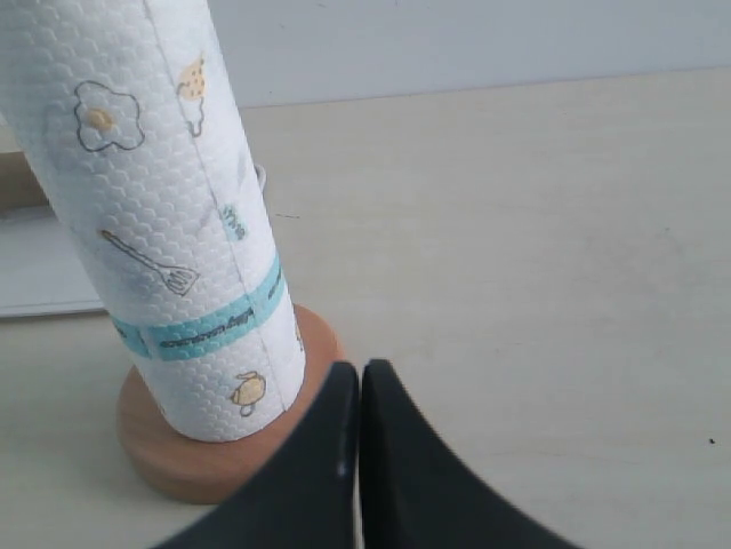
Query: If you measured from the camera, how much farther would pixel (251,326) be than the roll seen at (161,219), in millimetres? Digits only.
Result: 46
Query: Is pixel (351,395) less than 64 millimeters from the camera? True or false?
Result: false
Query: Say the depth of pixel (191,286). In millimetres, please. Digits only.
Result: 207
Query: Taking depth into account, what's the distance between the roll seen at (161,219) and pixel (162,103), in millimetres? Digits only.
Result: 39
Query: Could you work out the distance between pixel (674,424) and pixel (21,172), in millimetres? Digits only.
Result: 527
